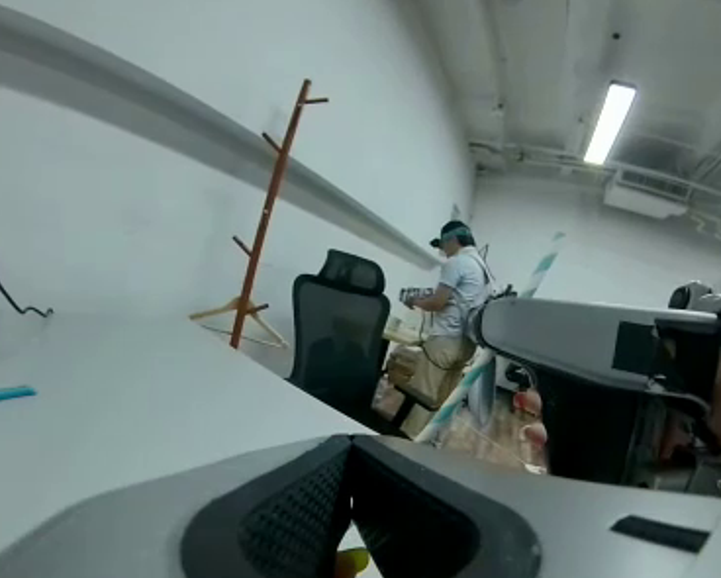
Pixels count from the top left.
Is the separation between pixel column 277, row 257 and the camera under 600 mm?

No.

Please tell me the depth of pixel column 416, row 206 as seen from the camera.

241.6 cm.

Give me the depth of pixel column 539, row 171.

365.6 cm.

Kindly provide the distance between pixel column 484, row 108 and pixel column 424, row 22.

120.8 cm.

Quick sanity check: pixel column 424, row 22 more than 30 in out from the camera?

Yes.

